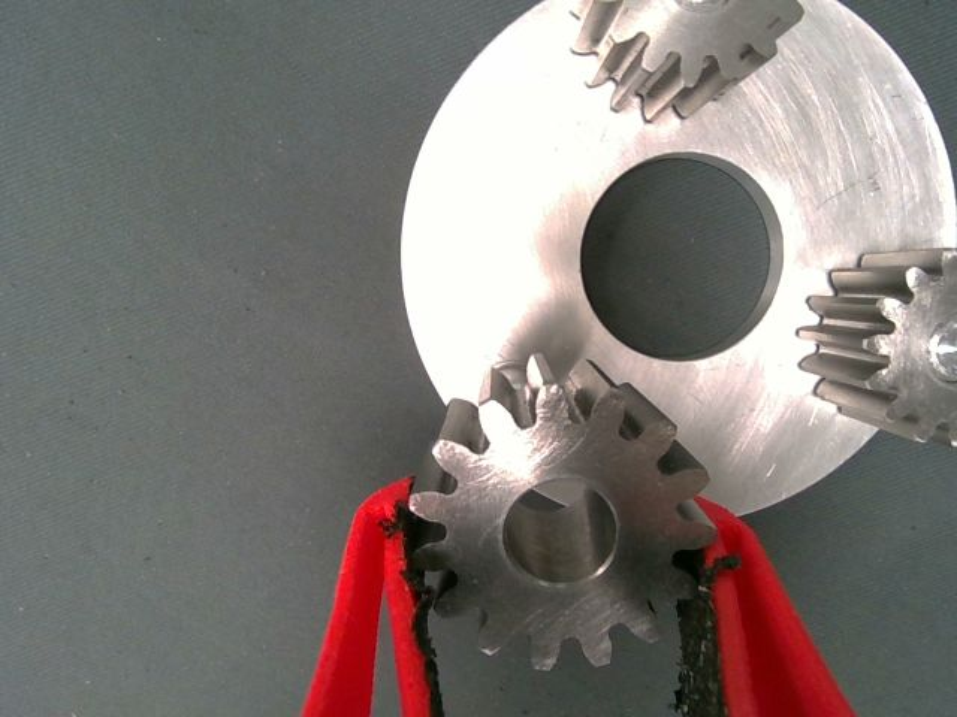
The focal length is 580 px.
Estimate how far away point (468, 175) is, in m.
0.133
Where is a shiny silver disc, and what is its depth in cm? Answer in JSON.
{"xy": [829, 135], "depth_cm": 13.4}
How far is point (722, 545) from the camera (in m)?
0.078
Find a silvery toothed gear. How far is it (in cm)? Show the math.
Location: (533, 553)
Edges: (446, 424), (655, 601)
Size in pixels = sqrt((655 - 446)^2 + (601 - 424)^2) = 274 px
Physical size ≈ 3.8 cm
Distance = focal length * physical size / size in pixels = 580 * 3.8 / 274 = 8.0 cm
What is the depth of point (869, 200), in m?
0.136
